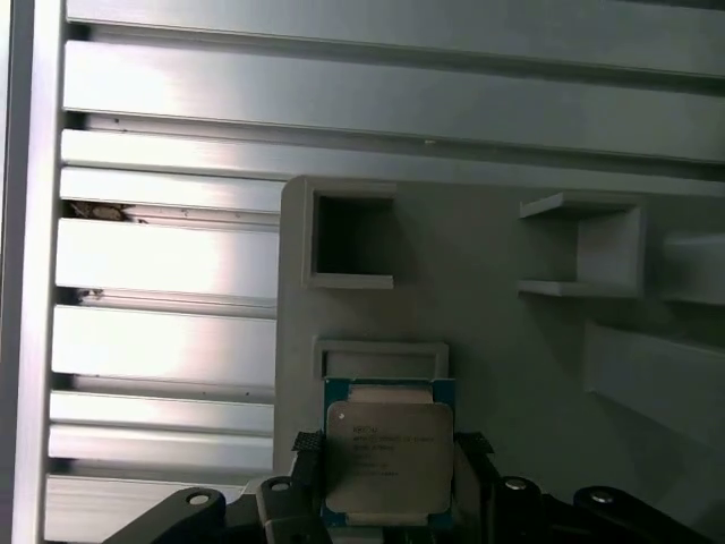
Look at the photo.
- What margin of depth does the grey fixture plate seen at (500, 340) have over the cpu seen at (389, 464)? Give it in centimetres. Answer in JSON.
- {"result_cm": 6.0}
- Please report the distance between the lens and pixel (299, 319). Give it in centimetres. Answer in JSON.
- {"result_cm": 20.0}
- i need the depth for pixel (655, 355)
Give it in centimetres. Answer in JSON.
- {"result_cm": 16.1}
- From this vantage point, how far off is pixel (193, 30)? Give it in centimetres. Answer in JSON.
- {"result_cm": 20.0}
- Can you tell how far pixel (431, 133) is from the camera? Give it in centimetres. Answer in JSON.
- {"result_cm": 20.5}
- How far does pixel (370, 452) lie from the point of view of this shot? Give it in centimetres. Answer in JSON.
- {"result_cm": 14.3}
- Give me the depth of pixel (209, 330). Give it in centimetres. Answer in JSON.
- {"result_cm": 20.5}
- What's the distance to pixel (594, 64) from the camera position? Give it in centimetres. Answer in JSON.
- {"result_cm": 20.7}
